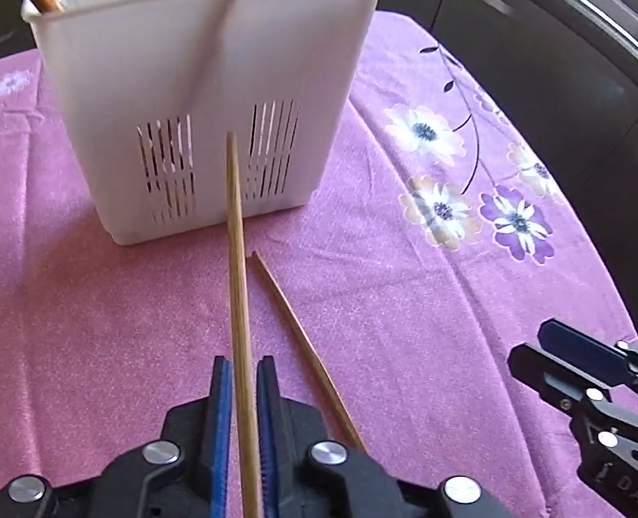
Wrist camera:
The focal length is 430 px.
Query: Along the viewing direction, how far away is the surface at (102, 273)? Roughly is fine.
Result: 23 cm
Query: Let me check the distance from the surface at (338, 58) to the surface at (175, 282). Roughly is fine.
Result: 15 cm
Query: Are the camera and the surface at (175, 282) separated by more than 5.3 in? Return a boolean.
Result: true
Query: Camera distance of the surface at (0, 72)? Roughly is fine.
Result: 31 cm
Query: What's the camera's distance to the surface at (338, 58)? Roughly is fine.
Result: 18 cm
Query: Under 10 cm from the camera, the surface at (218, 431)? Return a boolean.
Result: true
